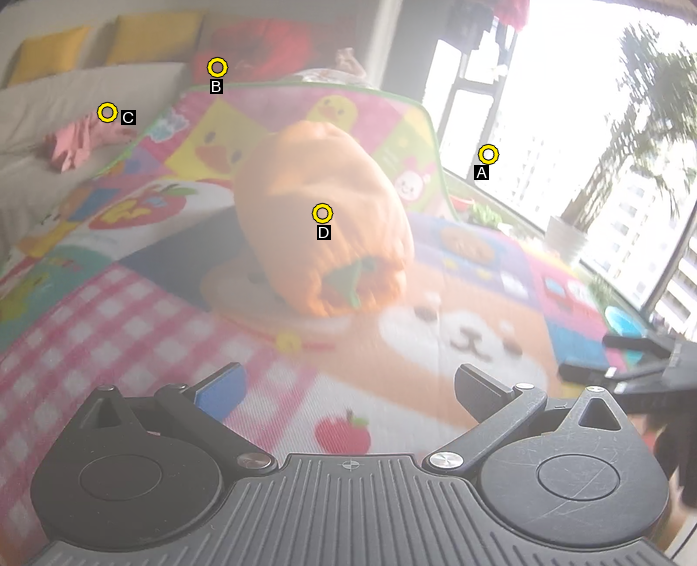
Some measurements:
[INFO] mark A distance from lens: 265.4 cm
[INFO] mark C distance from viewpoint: 80.2 cm
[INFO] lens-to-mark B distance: 86.2 cm
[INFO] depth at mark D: 20.1 cm
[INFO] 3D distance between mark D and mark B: 106.3 cm
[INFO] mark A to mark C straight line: 291.5 cm
